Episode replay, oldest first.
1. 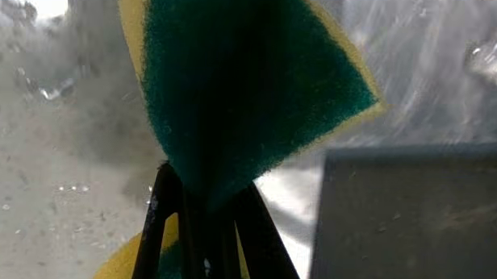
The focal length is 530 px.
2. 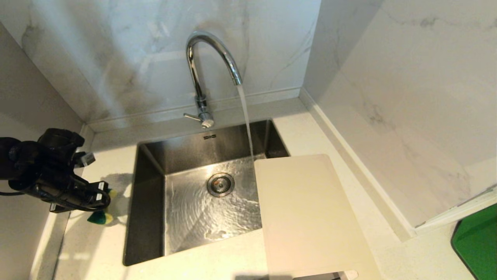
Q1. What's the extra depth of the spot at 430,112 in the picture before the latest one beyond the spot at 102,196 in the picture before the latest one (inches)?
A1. 9.9

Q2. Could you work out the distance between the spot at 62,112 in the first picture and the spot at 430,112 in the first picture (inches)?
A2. 12.7

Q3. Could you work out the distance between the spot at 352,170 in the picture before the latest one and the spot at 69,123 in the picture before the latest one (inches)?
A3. 11.3

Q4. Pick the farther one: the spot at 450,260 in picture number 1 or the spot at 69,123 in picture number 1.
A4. spot at 450,260 in picture number 1

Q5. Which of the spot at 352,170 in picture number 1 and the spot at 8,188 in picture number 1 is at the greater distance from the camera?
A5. spot at 352,170 in picture number 1

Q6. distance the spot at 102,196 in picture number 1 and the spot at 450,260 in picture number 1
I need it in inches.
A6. 9.4

